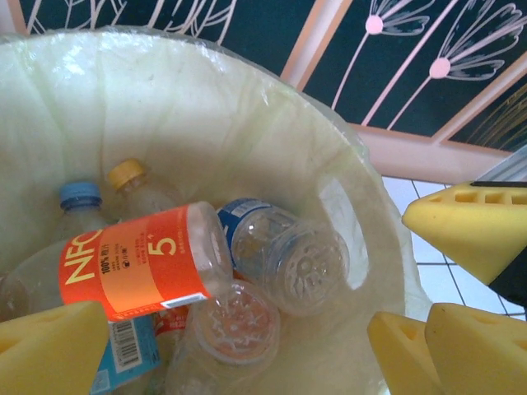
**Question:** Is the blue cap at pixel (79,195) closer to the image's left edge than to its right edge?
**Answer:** yes

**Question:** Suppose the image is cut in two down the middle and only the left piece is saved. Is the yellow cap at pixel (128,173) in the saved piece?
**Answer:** yes

